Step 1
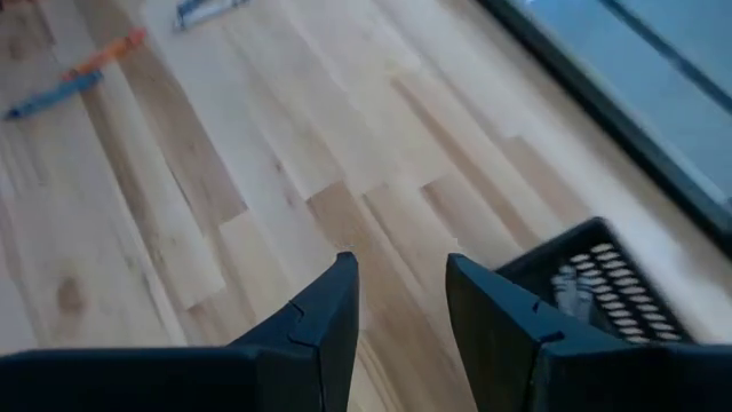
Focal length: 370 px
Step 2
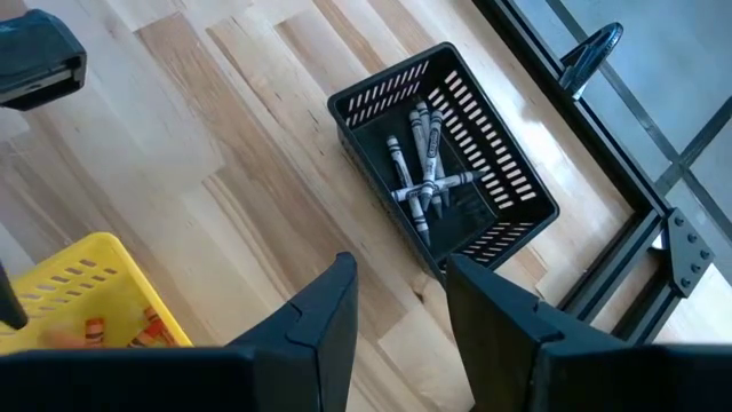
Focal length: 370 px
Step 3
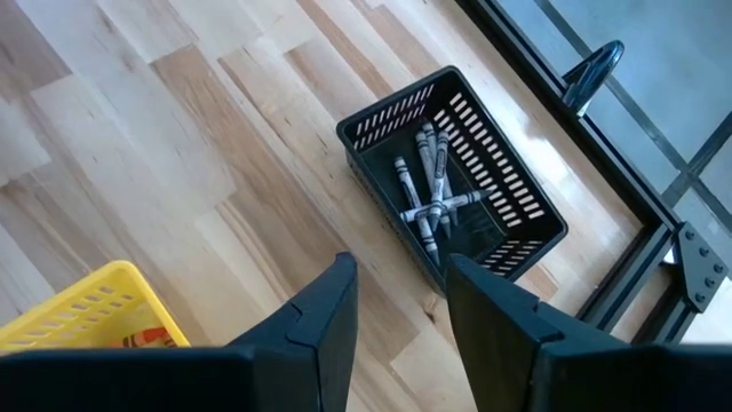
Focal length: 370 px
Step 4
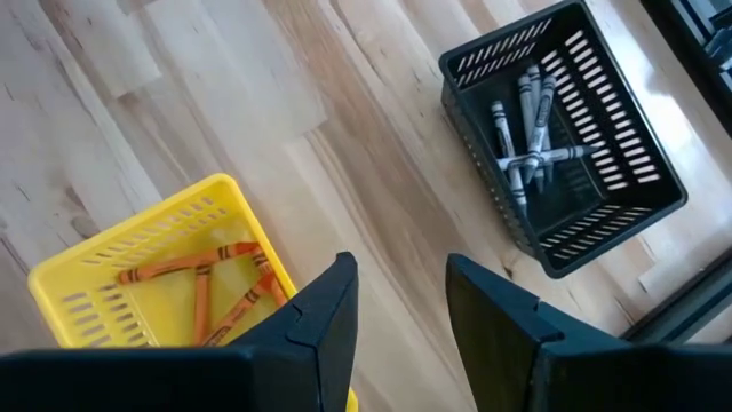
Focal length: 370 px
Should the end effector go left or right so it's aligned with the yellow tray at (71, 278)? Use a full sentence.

To center on the yellow tray at (71, 278), the arm must translate left.

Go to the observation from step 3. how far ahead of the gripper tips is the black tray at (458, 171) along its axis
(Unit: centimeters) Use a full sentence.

In the gripper's forward direction, the gap from the tips to the black tray at (458, 171) measures 21 centimetres.

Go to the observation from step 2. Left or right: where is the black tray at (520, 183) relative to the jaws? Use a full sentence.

Measured against the claw, the black tray at (520, 183) lies right.

